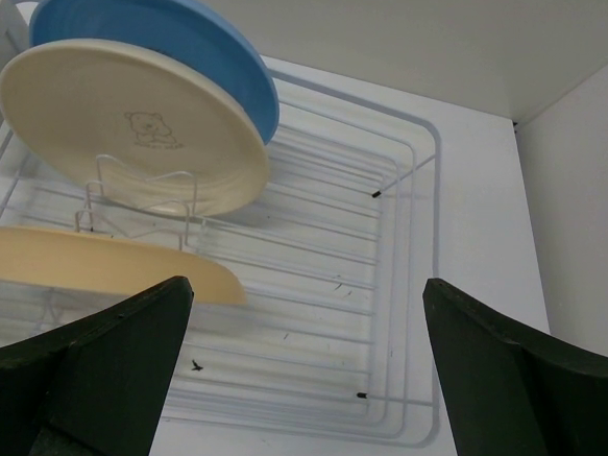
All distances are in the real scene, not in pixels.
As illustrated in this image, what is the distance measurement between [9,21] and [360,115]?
0.373 m

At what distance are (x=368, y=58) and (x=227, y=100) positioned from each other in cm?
31.9

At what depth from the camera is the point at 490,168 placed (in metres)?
0.581

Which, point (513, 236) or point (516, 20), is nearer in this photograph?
point (516, 20)

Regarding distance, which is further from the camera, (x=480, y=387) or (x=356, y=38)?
(x=356, y=38)

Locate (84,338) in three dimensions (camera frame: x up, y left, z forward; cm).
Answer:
(-2.4, 4.8, 9.1)

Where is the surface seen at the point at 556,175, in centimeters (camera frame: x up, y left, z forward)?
(7.6, -36.5, 57.3)

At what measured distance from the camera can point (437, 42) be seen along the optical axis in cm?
49.8

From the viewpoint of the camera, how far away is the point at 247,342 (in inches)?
15.90

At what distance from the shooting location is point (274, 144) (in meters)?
0.489

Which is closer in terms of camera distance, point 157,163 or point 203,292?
point 203,292

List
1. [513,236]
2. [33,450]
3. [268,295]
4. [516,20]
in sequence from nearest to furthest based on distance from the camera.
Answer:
1. [33,450]
2. [268,295]
3. [516,20]
4. [513,236]

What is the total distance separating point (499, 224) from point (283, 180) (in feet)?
1.000

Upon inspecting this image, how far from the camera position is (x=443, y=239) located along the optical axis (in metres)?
0.514

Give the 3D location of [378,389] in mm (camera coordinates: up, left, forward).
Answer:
(-170, -78, 423)

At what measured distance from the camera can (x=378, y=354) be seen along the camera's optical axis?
0.437 metres

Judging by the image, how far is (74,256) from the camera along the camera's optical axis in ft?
0.715

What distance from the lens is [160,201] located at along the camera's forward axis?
15.73 inches

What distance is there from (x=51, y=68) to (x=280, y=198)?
25.2 cm

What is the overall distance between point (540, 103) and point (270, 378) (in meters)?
0.547

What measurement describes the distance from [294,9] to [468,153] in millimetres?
306

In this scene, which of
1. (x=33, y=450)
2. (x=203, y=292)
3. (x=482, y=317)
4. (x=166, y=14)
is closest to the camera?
(x=33, y=450)

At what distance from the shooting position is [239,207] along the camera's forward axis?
1.271 feet
